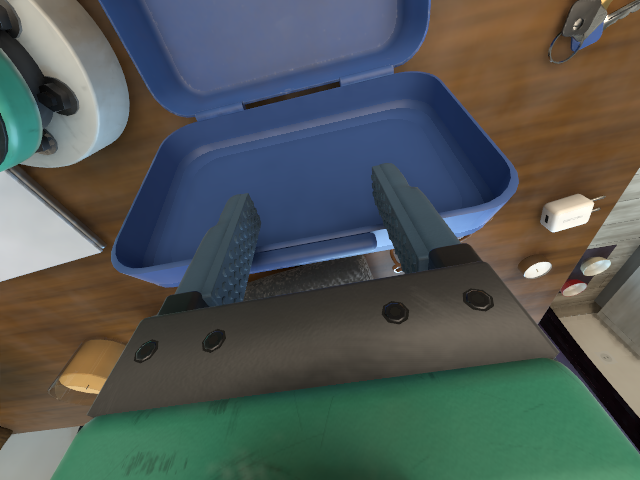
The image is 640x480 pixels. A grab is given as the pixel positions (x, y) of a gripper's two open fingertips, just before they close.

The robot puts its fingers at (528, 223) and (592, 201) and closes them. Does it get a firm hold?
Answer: Yes

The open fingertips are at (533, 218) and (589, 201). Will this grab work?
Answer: Yes

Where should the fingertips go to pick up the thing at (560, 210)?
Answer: [[534, 227], [591, 191]]

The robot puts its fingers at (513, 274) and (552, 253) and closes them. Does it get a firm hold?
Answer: Yes

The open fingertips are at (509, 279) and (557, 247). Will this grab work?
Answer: Yes

